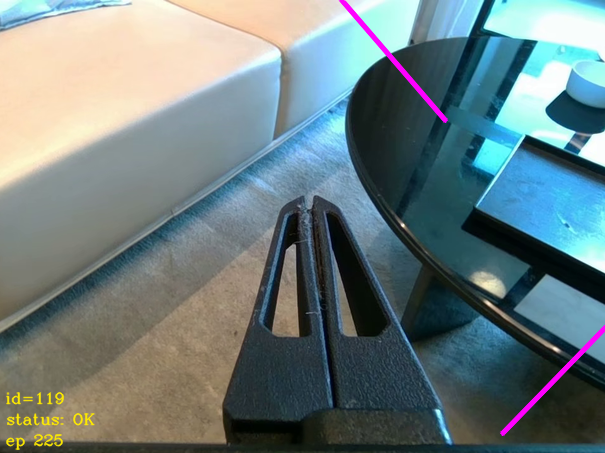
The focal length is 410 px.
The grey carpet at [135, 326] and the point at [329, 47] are 86.4 cm apart.
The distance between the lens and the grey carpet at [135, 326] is 86.7 cm.
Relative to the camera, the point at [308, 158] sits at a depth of 138.7 cm.
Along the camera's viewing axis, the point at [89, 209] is 70.2 cm out.
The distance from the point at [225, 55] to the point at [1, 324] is 68.4 cm.
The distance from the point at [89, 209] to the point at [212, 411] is 43.6 cm.
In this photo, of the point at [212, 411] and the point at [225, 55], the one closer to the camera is the point at [212, 411].
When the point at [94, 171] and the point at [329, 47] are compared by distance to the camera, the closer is the point at [94, 171].
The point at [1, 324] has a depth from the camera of 68.7 cm.
